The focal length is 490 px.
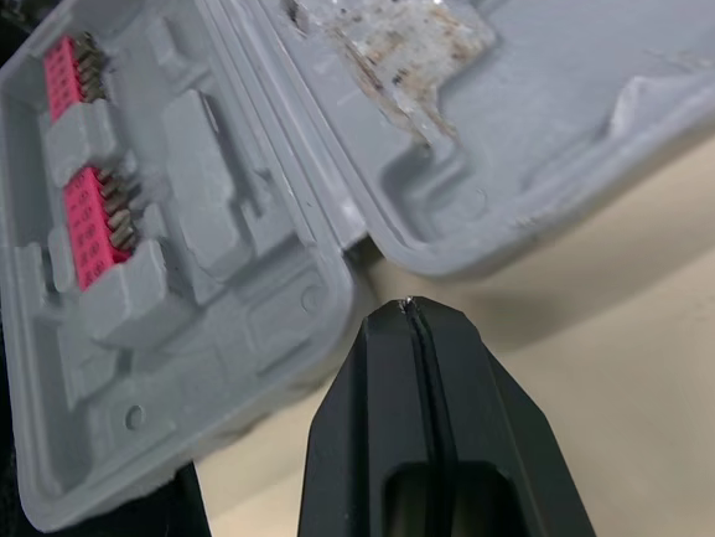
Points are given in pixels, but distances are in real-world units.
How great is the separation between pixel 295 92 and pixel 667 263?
103 millimetres

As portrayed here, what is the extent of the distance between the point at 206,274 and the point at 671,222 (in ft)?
0.418

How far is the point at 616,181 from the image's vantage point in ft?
0.296

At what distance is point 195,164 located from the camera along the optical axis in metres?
0.149

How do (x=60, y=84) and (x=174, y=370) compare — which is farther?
(x=60, y=84)

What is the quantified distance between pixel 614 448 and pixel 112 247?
6.01 inches

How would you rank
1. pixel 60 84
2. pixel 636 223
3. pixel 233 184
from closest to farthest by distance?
pixel 636 223 < pixel 233 184 < pixel 60 84

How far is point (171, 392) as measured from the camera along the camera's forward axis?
15.2cm

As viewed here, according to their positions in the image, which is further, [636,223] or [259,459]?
[259,459]

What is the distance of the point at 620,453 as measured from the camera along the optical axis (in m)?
0.108

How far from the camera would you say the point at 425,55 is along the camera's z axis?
0.447 feet

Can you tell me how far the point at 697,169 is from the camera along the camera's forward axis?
108 mm

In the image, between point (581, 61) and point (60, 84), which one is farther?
point (60, 84)

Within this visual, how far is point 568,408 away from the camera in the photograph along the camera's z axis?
0.115 m

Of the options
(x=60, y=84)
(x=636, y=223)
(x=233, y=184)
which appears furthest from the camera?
(x=60, y=84)

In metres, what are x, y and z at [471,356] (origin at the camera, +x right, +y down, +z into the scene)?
(0.017, 0.013, 0.071)

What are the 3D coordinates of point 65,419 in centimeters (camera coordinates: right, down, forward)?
(-9.4, 4.9, 15.4)

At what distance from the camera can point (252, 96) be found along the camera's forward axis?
137mm

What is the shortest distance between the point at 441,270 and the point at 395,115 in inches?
1.86

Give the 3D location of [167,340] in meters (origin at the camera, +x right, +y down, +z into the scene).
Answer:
(-0.060, 0.023, 0.153)

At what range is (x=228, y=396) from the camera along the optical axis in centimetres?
12.6

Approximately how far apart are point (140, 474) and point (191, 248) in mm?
63
